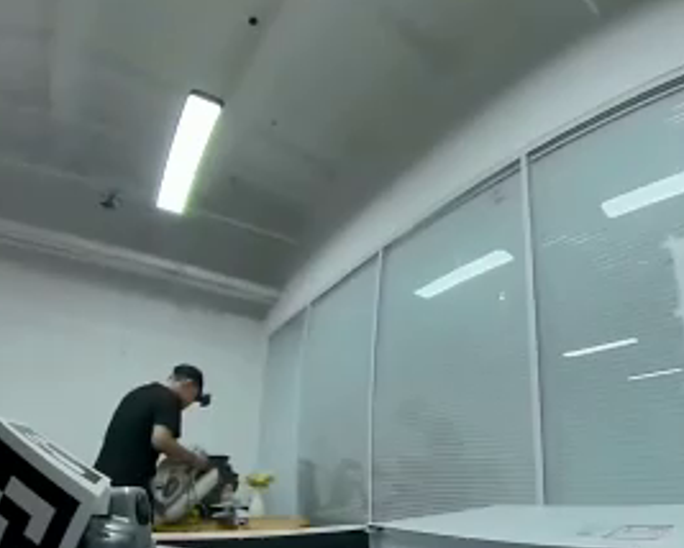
1. Which one is more distant from the lens: pixel (449, 262) or pixel (336, 239)?
Pixel (336, 239)
2. Which one is more distant from the lens: pixel (636, 444) or pixel (288, 395)?
Pixel (288, 395)
3. Which one is more distant from the lens: pixel (370, 160) or pixel (193, 282)?
Pixel (193, 282)
4. Pixel (193, 282) from pixel (288, 395), distance?
1.52 m
5. From the viewpoint of this shot, is pixel (482, 154) under 0.8 m away?
No
